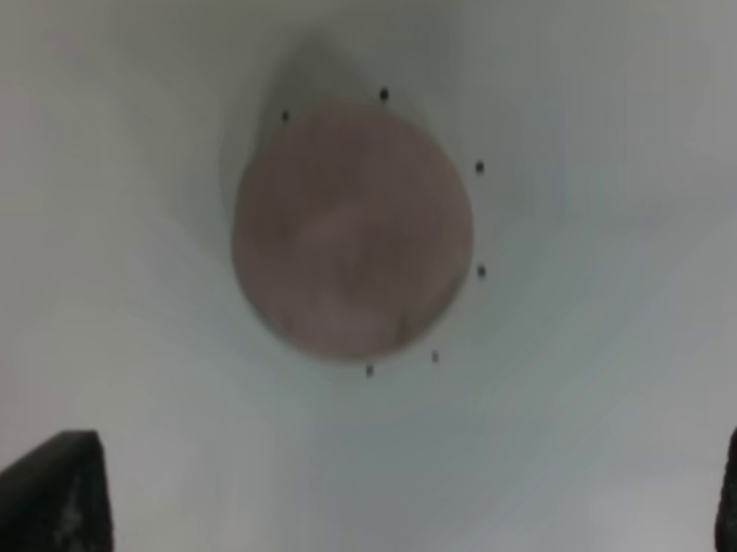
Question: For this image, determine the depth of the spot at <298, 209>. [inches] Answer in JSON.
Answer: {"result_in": 8.5}

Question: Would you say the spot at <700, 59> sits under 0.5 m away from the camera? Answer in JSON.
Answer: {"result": true}

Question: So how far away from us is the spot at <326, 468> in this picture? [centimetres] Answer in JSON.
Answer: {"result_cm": 27.2}

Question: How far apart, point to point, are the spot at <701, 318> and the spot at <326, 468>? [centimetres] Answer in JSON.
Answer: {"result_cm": 13.2}

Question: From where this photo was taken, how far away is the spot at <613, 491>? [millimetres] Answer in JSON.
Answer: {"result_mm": 269}

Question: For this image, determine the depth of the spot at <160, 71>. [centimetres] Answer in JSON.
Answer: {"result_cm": 26.5}

